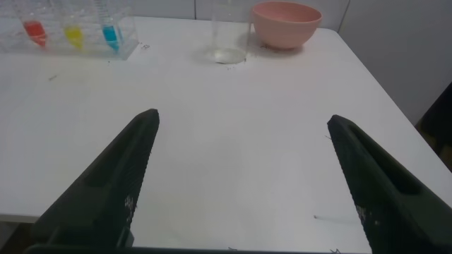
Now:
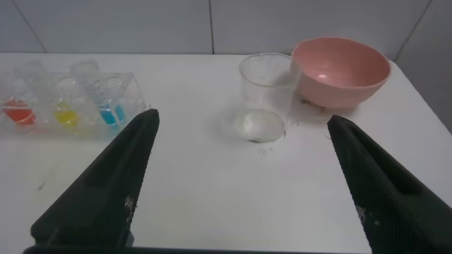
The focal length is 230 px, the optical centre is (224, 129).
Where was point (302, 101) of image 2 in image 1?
[261, 46]
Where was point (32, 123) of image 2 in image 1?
[45, 38]
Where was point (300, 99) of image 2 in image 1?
[259, 45]
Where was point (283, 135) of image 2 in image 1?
[244, 60]
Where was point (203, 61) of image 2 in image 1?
[187, 21]
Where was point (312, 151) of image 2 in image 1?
[264, 70]
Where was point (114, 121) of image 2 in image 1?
[114, 38]
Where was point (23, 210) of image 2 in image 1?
[37, 87]
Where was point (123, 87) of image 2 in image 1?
[123, 13]
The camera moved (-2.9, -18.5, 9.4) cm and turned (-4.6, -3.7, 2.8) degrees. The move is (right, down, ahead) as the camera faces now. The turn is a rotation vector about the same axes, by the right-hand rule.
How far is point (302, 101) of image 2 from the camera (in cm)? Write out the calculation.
In image 1: (261, 46)
Lens distortion: small
Without the rotation = (261, 46) rotated by (4.6, 3.7, -2.8) degrees = (273, 21)
Parallax in y = 21 - 101 = -80 px
Pixels from centre = 21 - 129 = -108 px
Depth = (focal length * move down - pixels from centre * move ahead) / parallax = (230 * (-18.5) - (-108) * 9.4) / (-80) = (-4255 - (-1015.2)) / (-80) = -3239.8 / (-80) = 40.5 cm
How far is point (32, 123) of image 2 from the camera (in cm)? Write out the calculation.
In image 1: (45, 38)
Lens distortion: small
Without the rotation = (45, 38) rotated by (4.6, 3.7, -2.8) degrees = (58, 29)
Parallax in y = 29 - 123 = -94 px
Pixels from centre = 29 - 129 = -100 px
Depth = (focal length * move down - pixels from centre * move ahead) / parallax = (230 * (-18.5) - (-100) * 9.4) / (-94) = (-4255 - (-940)) / (-94) = -3315 / (-94) = 35.3 cm
